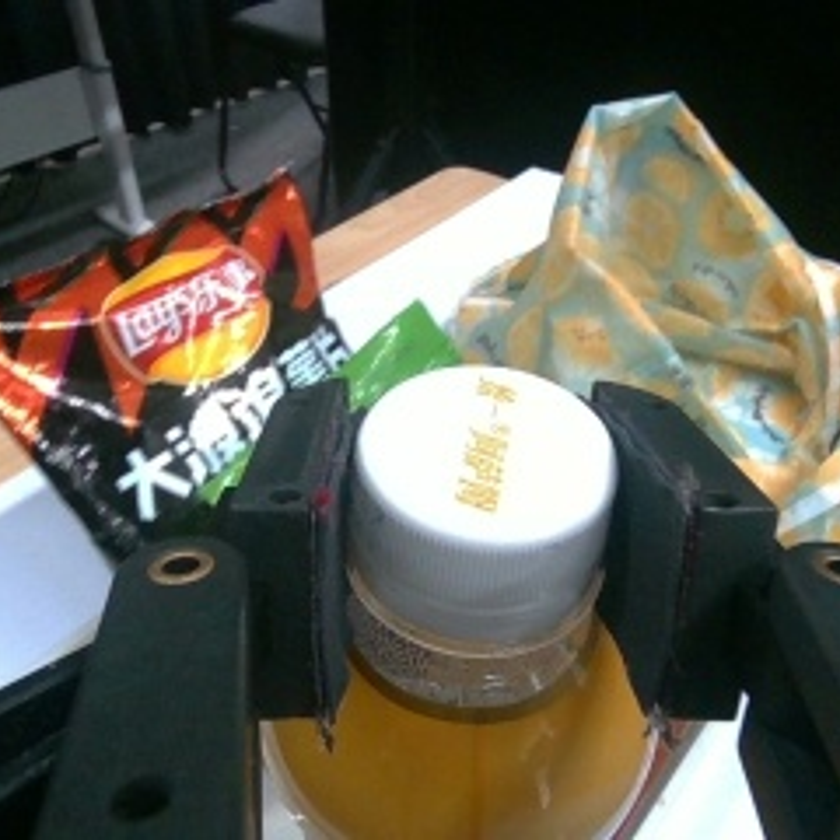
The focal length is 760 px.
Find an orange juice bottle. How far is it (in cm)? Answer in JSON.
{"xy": [495, 736], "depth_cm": 9.4}
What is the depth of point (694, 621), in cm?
7.7
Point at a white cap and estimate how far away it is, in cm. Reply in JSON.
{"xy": [484, 463], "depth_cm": 8.9}
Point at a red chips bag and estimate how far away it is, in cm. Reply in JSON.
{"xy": [134, 355], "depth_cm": 25.6}
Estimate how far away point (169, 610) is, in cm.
6.6
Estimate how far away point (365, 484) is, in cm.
8.7
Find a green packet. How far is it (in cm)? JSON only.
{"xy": [411, 348], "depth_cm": 29.0}
